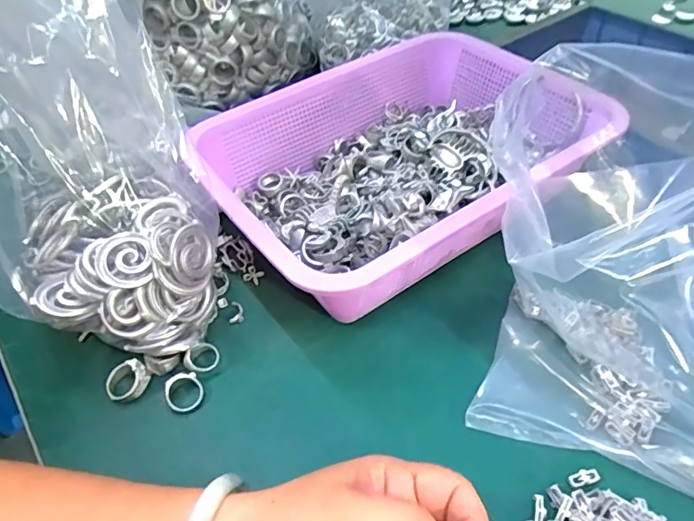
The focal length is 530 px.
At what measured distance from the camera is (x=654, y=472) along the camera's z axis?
11.55 inches

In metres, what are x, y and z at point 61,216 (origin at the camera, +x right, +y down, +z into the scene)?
(-0.205, -0.031, 0.378)

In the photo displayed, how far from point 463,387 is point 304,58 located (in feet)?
1.324

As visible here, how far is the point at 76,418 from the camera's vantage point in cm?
34.3

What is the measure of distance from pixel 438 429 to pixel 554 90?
0.295 m

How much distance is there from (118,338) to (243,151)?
0.615ft

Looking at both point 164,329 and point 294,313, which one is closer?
point 164,329

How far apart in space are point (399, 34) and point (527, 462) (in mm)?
421

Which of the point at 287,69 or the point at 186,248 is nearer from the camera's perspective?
the point at 186,248

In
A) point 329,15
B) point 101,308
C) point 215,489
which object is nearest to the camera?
point 215,489

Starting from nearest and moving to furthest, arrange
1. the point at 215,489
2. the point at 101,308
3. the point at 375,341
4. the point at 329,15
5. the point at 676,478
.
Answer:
the point at 215,489 → the point at 676,478 → the point at 101,308 → the point at 375,341 → the point at 329,15

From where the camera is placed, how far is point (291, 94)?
45.7 cm

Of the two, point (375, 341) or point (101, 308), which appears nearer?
point (101, 308)

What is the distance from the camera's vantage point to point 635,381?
1.077 feet

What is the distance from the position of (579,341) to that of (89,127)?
32.2cm

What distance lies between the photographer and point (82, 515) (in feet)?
0.791

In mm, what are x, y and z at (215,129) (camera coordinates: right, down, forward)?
(-107, -105, 426)

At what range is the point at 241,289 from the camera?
41.0 centimetres

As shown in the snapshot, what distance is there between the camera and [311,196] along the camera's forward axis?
44.3 cm

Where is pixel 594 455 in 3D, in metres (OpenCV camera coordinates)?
(0.143, 0.113, 0.305)

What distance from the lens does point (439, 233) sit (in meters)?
0.324

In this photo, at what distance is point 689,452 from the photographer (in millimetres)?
296

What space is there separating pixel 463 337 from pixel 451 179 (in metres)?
0.132
